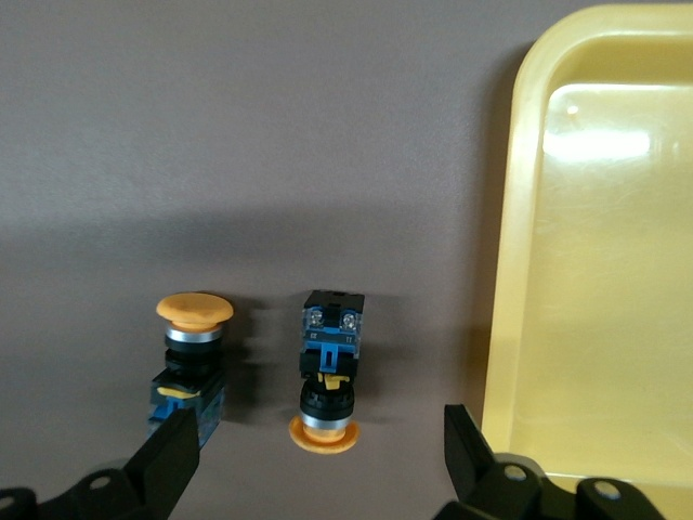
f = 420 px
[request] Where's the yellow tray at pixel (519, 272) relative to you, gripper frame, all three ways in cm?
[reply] 9 cm to the right, then 5 cm up, then 4 cm forward
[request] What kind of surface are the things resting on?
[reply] A plain, smooth grey surface.
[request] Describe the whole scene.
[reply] Two push-button switches with orange mushroom-shaped caps and black and blue bodies lie on a plain grey surface, pointing in opposite directions. An empty, shiny pale yellow tray is on the right, partly out of frame. Black gripper fingers reach in from the bottom, one of them covering part of the left switch.
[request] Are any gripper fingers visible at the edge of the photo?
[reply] Yes, along the bottom edge.
